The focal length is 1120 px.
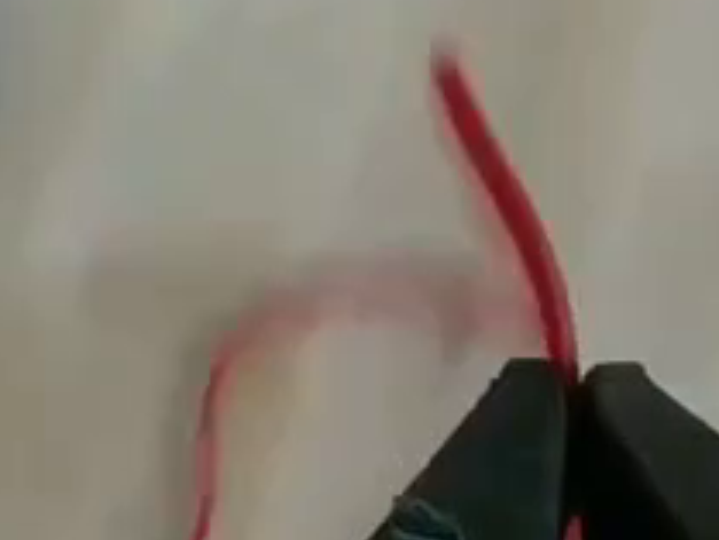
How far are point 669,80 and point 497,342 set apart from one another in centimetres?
5.7

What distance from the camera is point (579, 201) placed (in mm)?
175

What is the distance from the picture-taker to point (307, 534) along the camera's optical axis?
0.153 m

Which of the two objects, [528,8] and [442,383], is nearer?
[442,383]

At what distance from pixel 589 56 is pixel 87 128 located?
0.267ft

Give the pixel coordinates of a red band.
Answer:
[517, 218]

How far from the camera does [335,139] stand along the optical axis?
0.173m

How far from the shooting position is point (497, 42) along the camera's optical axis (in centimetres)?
18.3

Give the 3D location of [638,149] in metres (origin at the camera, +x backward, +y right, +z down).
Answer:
(-0.180, 0.046, -0.020)

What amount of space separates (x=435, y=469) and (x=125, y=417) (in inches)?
3.31

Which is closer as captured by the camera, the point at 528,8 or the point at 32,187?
the point at 32,187

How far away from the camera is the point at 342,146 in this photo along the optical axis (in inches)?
6.83

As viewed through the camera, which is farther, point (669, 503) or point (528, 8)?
point (528, 8)

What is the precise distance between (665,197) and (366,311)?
5.3cm

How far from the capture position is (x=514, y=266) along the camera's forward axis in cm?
17.0

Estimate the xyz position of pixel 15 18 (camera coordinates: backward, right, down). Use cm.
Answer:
(-17.4, -5.2, -3.8)

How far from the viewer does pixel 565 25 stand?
186mm

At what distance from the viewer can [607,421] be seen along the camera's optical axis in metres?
0.088
